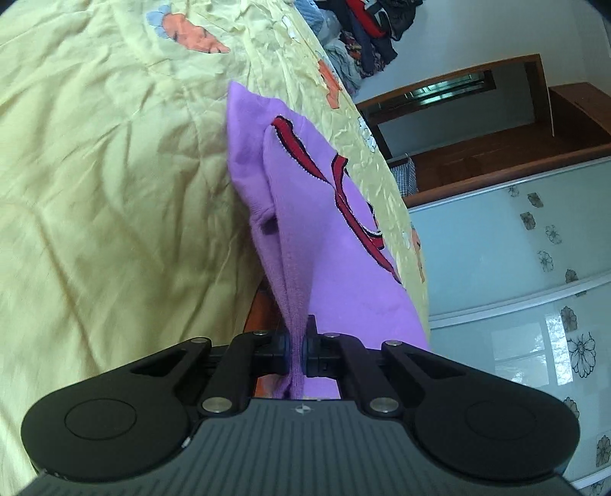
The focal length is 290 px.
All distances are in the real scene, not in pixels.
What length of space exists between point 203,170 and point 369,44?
1.966 metres

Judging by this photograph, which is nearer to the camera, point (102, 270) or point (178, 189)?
point (102, 270)

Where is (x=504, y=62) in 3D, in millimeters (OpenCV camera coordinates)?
(1716, -1641, 1518)

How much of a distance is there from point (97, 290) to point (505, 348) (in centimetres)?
119.8

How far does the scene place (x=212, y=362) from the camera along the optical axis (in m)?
0.087

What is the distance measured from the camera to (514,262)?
1028mm

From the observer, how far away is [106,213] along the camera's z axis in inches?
4.79

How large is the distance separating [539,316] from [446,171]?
67.51 inches

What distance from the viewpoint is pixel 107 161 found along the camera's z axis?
12.3cm

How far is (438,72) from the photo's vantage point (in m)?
1.807

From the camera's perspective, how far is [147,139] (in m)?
0.147

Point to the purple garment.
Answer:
(305, 213)

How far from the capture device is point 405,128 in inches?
142.99

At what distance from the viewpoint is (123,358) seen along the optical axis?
11.5 centimetres

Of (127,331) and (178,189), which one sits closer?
(127,331)

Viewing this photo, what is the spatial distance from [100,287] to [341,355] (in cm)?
11.4

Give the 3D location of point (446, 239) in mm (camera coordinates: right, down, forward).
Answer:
(761, -92, 1366)

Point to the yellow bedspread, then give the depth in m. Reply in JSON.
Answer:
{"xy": [114, 190], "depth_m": 0.127}

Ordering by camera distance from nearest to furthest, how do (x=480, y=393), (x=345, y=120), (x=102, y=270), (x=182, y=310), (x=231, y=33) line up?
(x=480, y=393) < (x=102, y=270) < (x=182, y=310) < (x=231, y=33) < (x=345, y=120)
